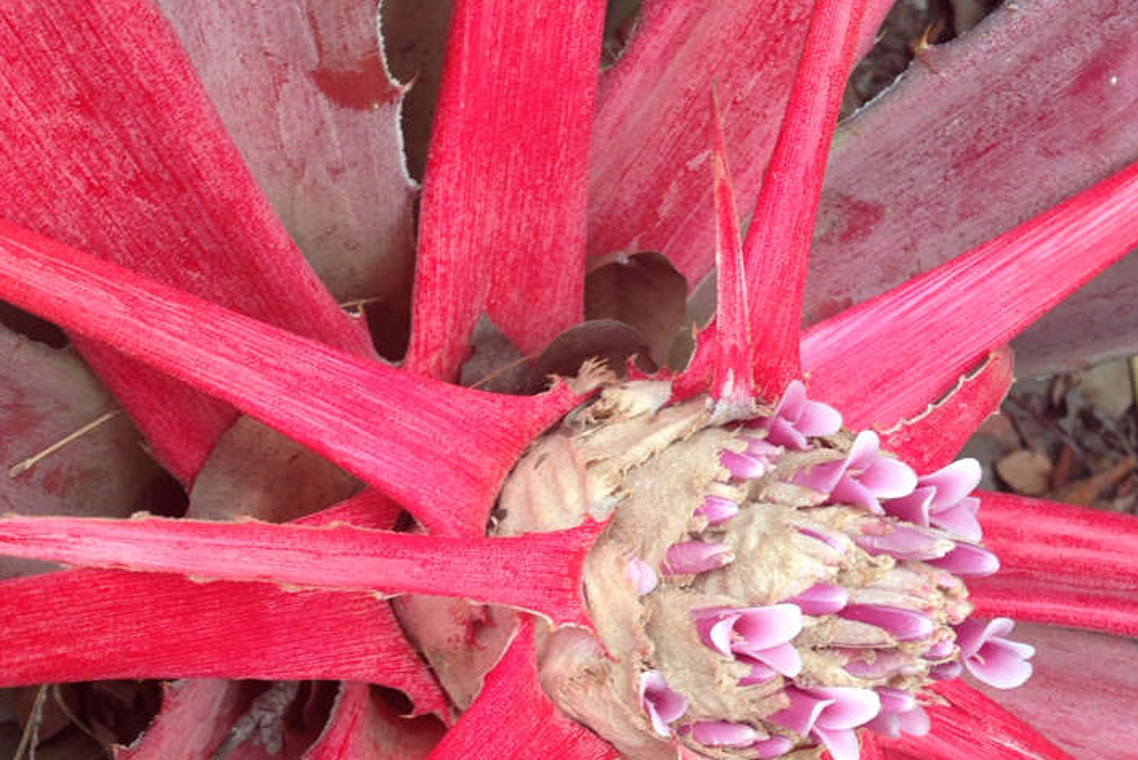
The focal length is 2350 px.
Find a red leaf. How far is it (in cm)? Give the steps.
Location: (952, 416)
Endpoints: (906, 460), (1013, 360)
Span in the image = √((1013 - 906)² + (460 - 360)²) = 146 px
Actual span ≈ 2.8 cm
Distance = focal length × actual span / span in the image = 2350 × 2.8 / 146 = 45.1 cm
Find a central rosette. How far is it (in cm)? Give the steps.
Location: (753, 577)
Endpoints: (498, 511), (1028, 654)
Span in the image = √((1028 - 498)² + (654 - 511)²) = 549 px
Actual span ≈ 9.5 cm
Distance = focal length × actual span / span in the image = 2350 × 9.5 / 549 = 40.7 cm
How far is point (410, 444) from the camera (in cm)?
41.4
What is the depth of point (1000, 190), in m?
0.58
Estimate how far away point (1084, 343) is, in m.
0.60
